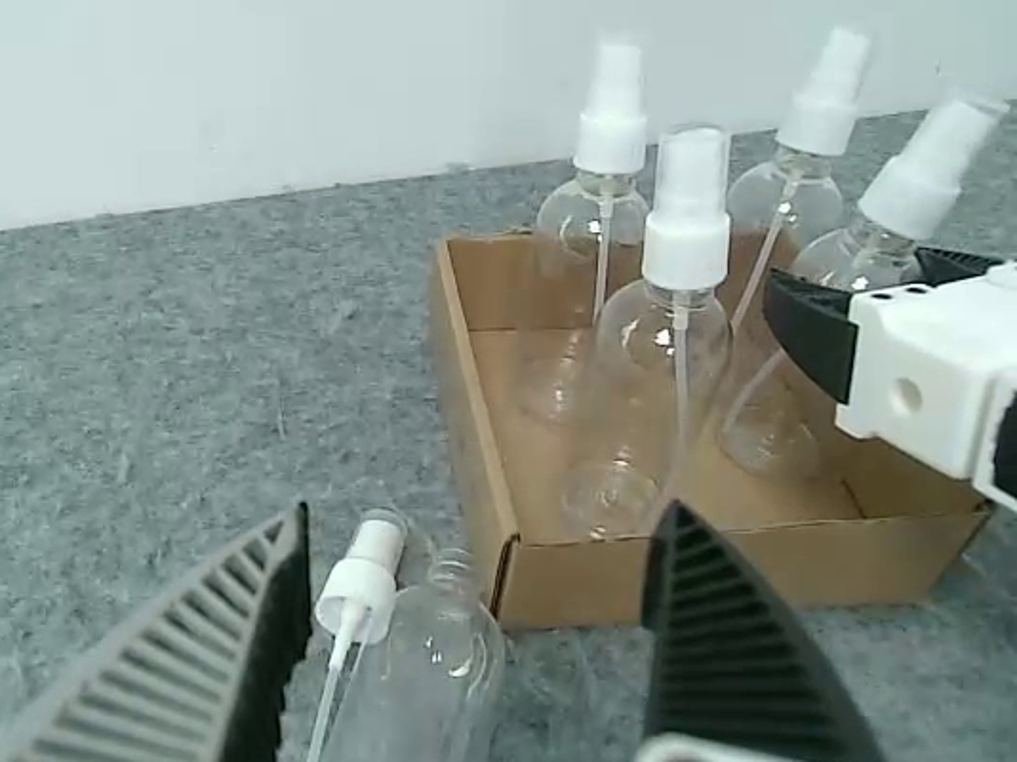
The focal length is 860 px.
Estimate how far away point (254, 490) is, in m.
0.33
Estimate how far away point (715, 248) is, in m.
0.23
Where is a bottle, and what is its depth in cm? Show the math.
Pixel: (659, 357)
Edge pixels: (601, 318), (729, 354)
Span in pixels = √((729 - 601)² + (354 - 318)²) = 133 px
Actual span ≈ 4.1 cm
Depth = focal length · actual span / span in pixels = 860 · 4.1 / 133 = 26.5 cm
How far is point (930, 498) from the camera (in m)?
0.28
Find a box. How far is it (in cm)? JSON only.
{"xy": [867, 534], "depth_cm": 26.2}
